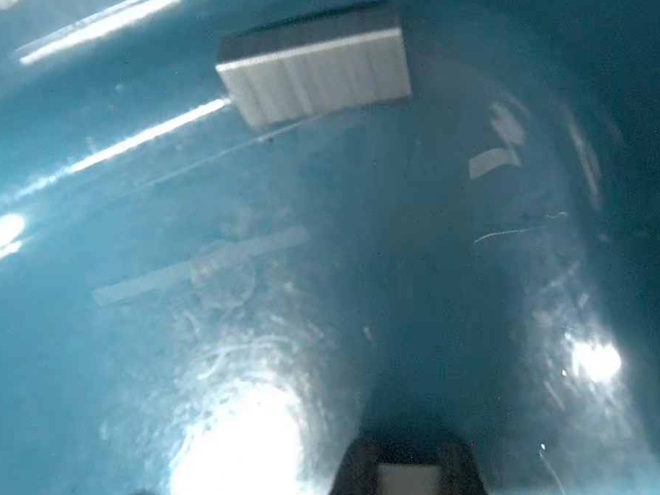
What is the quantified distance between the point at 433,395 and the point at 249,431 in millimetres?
35

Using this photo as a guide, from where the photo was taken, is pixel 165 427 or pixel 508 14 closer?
pixel 508 14

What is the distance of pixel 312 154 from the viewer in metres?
0.079

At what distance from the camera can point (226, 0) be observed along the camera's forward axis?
0.069 meters

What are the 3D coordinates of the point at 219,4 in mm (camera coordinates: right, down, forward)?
(-15, -32, 69)

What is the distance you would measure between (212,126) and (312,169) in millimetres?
17

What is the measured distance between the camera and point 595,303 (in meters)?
0.081

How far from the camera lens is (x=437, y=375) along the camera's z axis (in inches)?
3.55

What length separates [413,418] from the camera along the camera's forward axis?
94 millimetres

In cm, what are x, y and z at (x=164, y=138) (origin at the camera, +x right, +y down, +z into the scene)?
(-2.5, -1.6, 8.1)

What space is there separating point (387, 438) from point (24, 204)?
7.2 cm

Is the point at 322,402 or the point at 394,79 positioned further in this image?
the point at 322,402

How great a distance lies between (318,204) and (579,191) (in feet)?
0.141

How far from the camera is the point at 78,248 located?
9.0 cm

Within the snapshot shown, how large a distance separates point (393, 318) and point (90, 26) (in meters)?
0.062

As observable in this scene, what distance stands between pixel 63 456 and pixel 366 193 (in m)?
0.074

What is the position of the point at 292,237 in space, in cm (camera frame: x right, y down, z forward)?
(-0.6, -0.2, 8.6)

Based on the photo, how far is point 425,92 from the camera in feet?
0.243

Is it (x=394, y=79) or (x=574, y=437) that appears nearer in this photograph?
(x=394, y=79)

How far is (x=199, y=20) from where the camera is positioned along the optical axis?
0.232 feet

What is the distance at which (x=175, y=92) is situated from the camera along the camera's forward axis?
0.077 m
